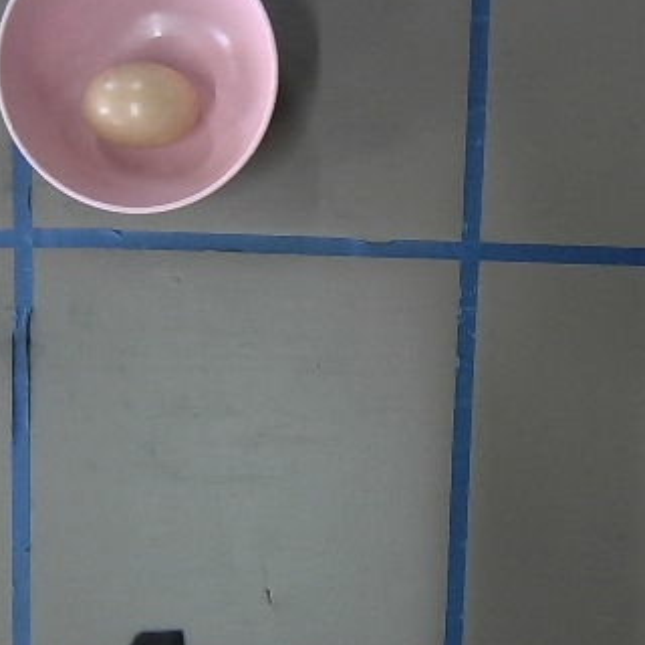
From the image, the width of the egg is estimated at 2.2in.
